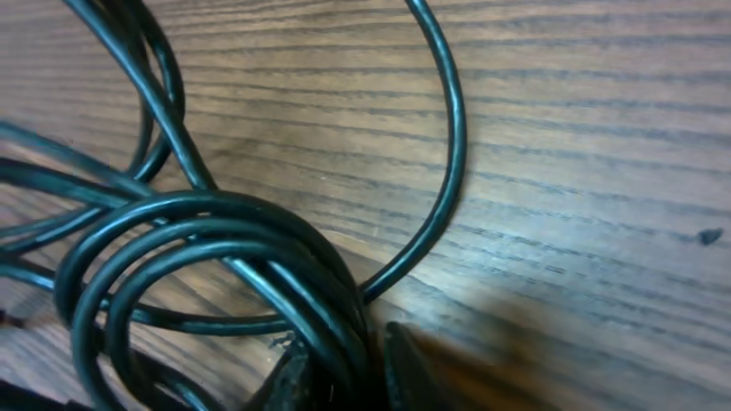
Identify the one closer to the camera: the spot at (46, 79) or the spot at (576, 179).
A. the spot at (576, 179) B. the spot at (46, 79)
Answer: A
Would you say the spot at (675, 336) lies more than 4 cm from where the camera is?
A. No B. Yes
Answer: B
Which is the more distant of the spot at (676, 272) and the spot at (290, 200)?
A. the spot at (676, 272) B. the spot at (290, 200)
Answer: B
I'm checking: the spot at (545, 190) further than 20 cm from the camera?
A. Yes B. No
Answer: B
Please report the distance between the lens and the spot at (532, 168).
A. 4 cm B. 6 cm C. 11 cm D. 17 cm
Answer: C
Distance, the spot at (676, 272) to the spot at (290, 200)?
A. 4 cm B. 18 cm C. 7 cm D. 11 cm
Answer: D
